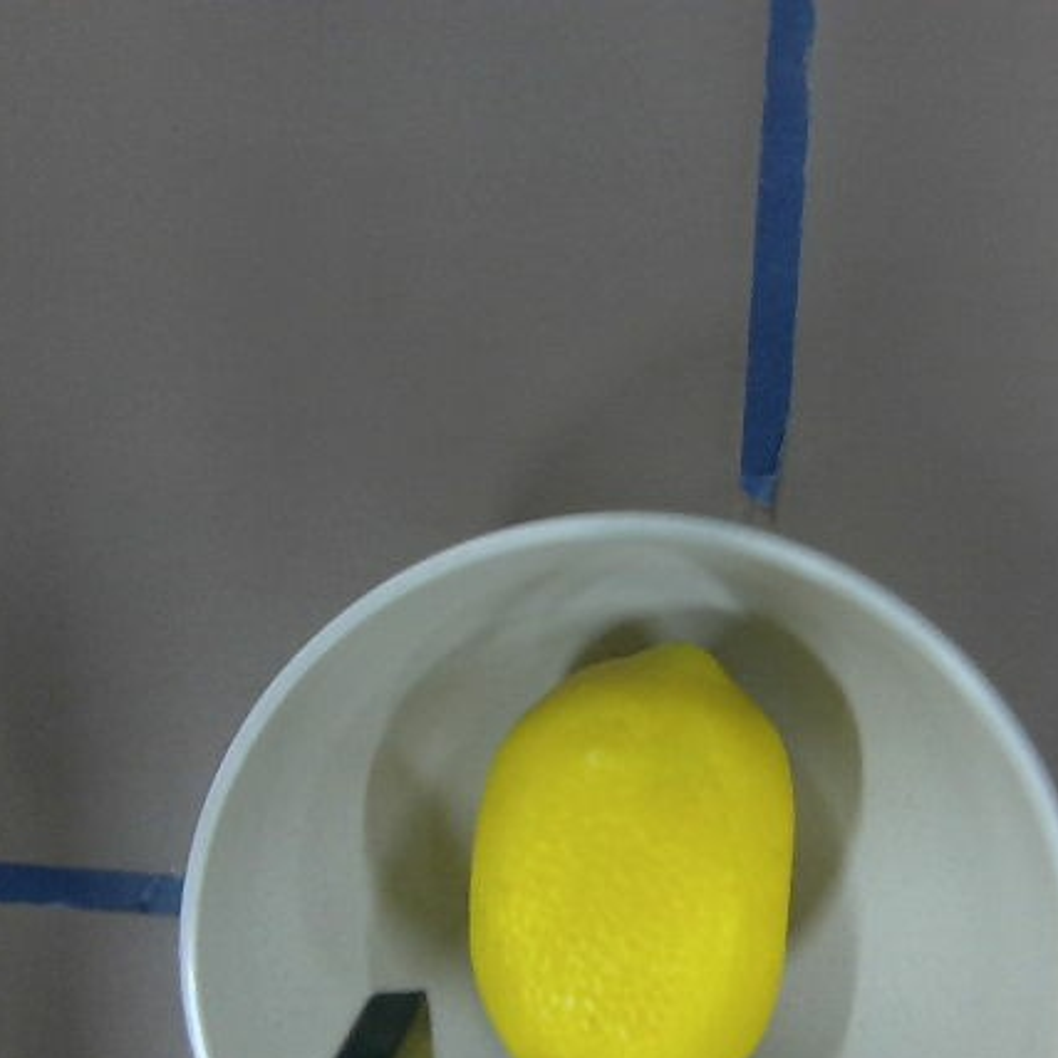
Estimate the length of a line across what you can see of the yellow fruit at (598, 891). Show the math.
Actual span ≈ 5.9 cm
Endpoints: (472, 891), (789, 891)
Apparent span = 789 - 472 = 317 px
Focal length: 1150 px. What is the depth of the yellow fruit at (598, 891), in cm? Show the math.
Depth = focal length * actual span / apparent span = 1150 * 5.9 / 317 = 21.4 cm
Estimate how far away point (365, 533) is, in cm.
26.0
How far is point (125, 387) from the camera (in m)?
0.261
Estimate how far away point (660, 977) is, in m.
0.204
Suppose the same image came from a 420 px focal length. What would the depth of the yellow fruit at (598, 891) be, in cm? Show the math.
Depth = focal length * actual span / apparent span = 420 * 5.9 / 317 = 7.8 cm
